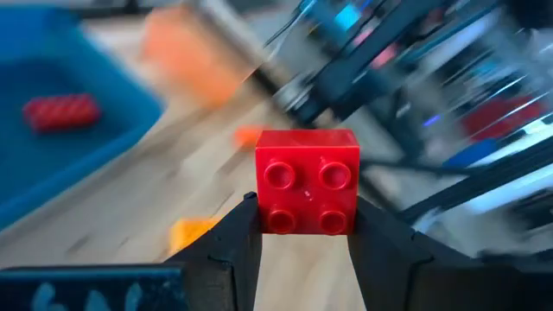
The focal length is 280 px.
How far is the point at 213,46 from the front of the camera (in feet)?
1.96

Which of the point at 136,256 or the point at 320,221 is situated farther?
the point at 136,256

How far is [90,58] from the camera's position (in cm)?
35.5

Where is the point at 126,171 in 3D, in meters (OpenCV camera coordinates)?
(-0.194, 0.017, 0.354)

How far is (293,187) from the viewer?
0.09 metres

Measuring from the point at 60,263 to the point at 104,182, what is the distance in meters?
0.10

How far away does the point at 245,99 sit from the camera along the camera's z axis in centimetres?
60.6

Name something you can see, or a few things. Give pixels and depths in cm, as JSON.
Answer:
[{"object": "red block", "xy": [307, 181], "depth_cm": 8.6}]

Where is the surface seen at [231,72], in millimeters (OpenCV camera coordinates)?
(-103, -186, 603)

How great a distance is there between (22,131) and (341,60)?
50.4 centimetres

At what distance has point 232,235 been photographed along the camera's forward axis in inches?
2.83

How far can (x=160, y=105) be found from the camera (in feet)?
1.18

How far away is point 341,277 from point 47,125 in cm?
47.7

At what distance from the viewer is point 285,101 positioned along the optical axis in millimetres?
672

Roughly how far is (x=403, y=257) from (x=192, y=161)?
398 mm

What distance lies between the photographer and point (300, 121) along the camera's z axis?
0.67m

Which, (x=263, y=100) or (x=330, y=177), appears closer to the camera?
(x=330, y=177)

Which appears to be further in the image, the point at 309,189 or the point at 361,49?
the point at 361,49
